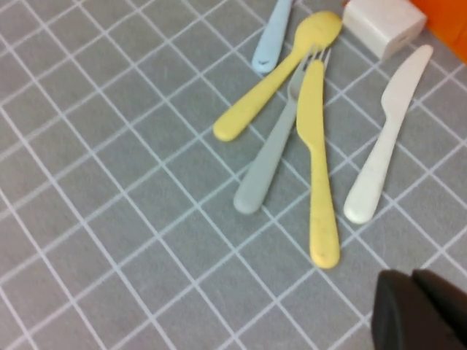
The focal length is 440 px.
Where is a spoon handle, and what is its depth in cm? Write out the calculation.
Position in the image: (265, 60)
Endpoints: (263, 32), (283, 38)
Span in pixels = √((283 − 263)² + (38 − 32)²) = 21 px
True span ≈ 1.9 cm
Distance = focal length × true span ÷ span in pixels = 440 × 1.9 ÷ 21 = 39.8 cm
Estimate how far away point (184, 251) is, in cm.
33.9
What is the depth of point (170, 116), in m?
0.378
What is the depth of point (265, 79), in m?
0.381
